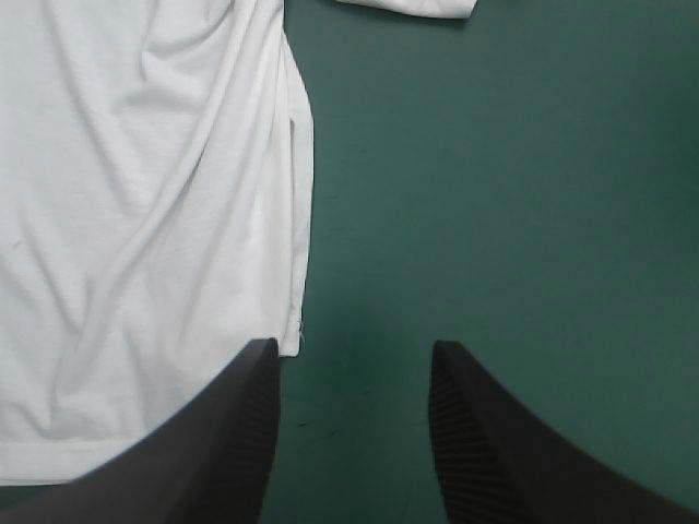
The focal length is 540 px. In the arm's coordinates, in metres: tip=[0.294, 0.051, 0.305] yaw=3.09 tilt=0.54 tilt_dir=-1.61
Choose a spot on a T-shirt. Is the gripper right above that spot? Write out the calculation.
T-shirt: pixel (132, 197)
Going straight down, the gripper lands at: (349, 349)
Error right in the picture ≈ -0.141 m
Error up in the picture ≈ 0.095 m
Picture right, in the arm's axes = (cos(yaw), sin(yaw)) = (cos(3.09), sin(3.09)) = (-0.999, 0.052)
Picture up, in the arm's axes = (-sin(yaw), cos(yaw)) = (-0.052, -0.999)
Move = error right · picture right + error up · picture up = -0.141 · (-0.999, 0.052) + 0.095 · (-0.052, -0.999) = (0.136, -0.102) m
Goal = tip + move = (0.294, 0.051) + (0.136, -0.102) = (0.430, -0.051) m
Length of the move = √(0.136² + (-0.102)²) = 0.170 m
Lined up (within 0.02 m)? 0.170 ≥ 0.02, so no
